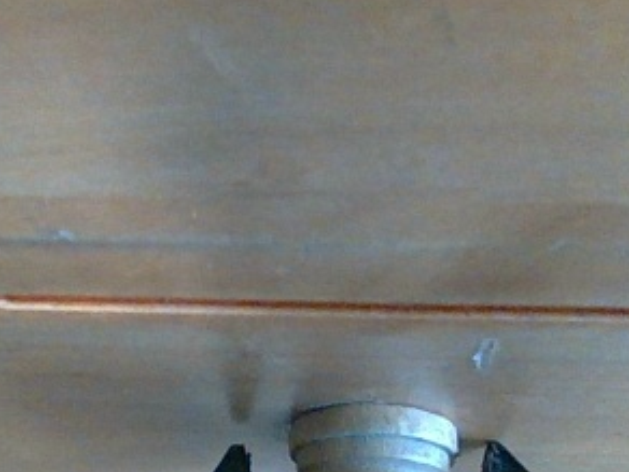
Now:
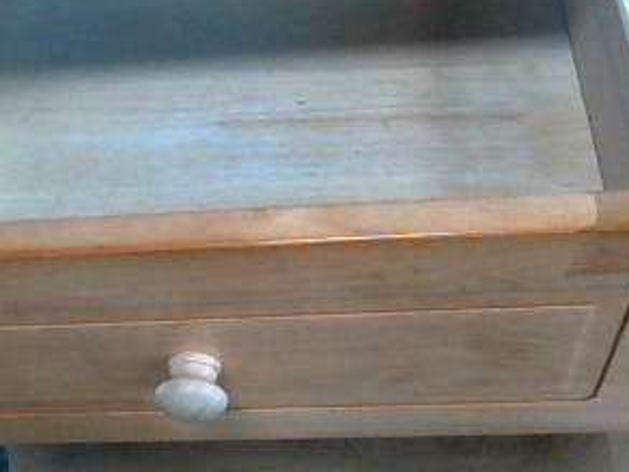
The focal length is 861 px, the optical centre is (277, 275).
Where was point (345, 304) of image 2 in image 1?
out of view
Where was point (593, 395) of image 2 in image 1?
out of view
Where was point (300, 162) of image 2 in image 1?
hidden
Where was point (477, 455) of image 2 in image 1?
out of view
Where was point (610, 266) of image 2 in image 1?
out of view
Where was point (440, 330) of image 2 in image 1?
out of view
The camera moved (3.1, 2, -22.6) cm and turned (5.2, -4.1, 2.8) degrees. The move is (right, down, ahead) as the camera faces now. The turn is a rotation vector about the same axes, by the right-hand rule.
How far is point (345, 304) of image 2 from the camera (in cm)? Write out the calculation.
Match in image 1: out of view, so can't triangulate
Depth by eye ≈ 26.7 cm
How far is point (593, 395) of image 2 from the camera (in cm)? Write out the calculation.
Match in image 1: out of view, so can't triangulate
Depth by eye ≈ 31.5 cm
